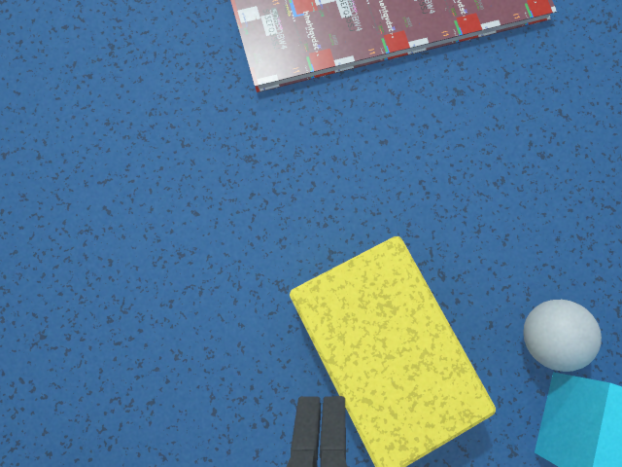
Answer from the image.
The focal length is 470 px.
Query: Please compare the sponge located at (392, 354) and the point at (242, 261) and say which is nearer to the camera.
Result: the sponge located at (392, 354)
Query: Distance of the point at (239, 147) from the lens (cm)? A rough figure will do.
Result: ~30 centimetres
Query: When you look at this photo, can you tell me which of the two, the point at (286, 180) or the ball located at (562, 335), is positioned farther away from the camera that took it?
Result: the point at (286, 180)
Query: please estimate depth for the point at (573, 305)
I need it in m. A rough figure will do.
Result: ~0.25 metres
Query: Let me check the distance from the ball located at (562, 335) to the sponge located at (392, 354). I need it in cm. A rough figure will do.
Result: ~9 centimetres
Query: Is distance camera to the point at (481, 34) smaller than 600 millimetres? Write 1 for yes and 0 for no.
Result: 1
